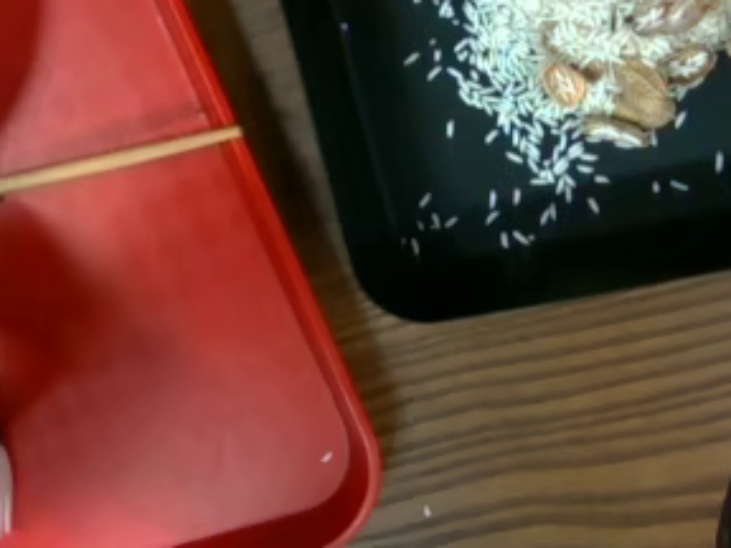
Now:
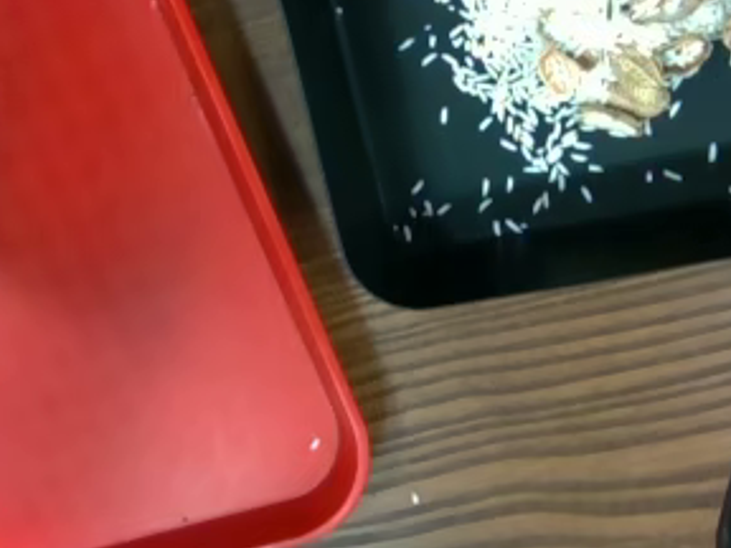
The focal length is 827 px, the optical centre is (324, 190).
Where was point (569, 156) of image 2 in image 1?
[576, 167]
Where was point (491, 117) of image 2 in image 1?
[497, 130]
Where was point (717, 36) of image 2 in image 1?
[721, 47]
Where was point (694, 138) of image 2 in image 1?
[700, 148]
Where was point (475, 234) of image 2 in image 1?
[484, 247]
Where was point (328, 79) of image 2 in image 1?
[334, 95]
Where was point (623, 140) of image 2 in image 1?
[629, 151]
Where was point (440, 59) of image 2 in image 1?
[445, 73]
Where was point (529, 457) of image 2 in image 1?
[540, 469]
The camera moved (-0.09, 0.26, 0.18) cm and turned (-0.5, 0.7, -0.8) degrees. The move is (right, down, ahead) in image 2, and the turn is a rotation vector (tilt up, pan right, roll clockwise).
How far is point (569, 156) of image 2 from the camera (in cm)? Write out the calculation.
In image 1: (576, 167)
Lens distortion: small
With the camera's turn undone = (576, 167) rotated by (0.5, -0.7, 0.8) degrees = (565, 163)
Parallax in y = 163 − 156 = 7 px, too small to triangulate
Estimated depth ≈ 29.5 cm
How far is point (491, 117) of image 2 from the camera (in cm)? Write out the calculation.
In image 1: (497, 130)
Lens distortion: small
With the camera's turn undone = (497, 130) rotated by (0.5, -0.7, 0.8) degrees = (487, 125)
Parallax in y = 125 − 117 = 8 px, too small to triangulate
Estimated depth ≈ 29.8 cm
